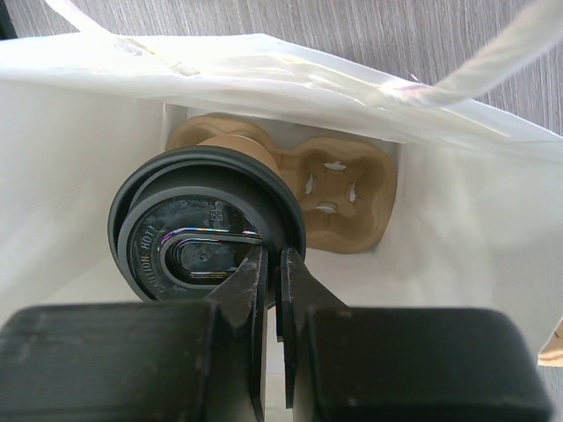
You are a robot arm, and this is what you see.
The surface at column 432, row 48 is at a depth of 32.1 cm.
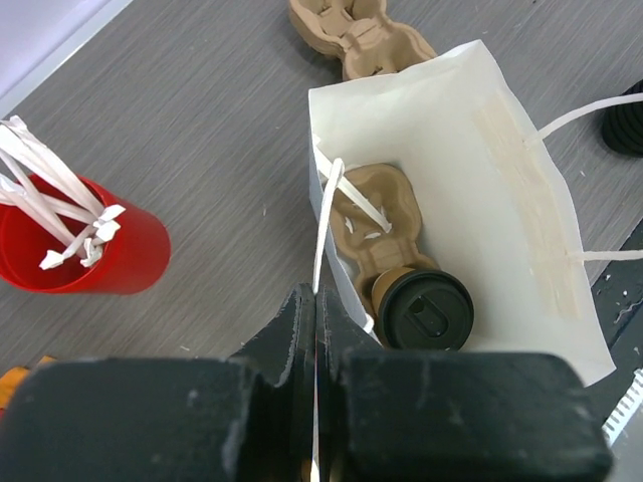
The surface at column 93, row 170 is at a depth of 48.9 cm.
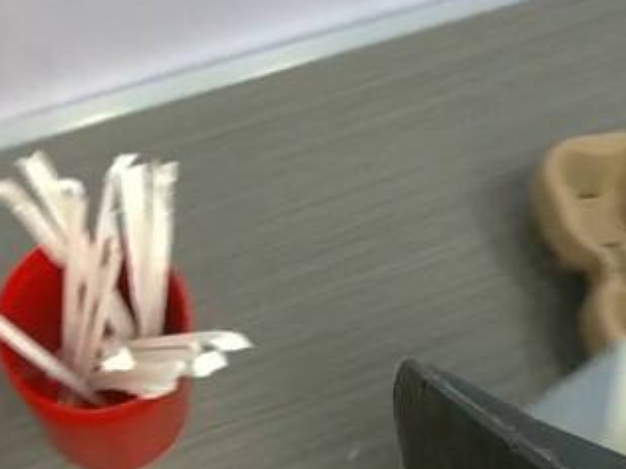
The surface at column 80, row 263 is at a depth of 41.9 cm.
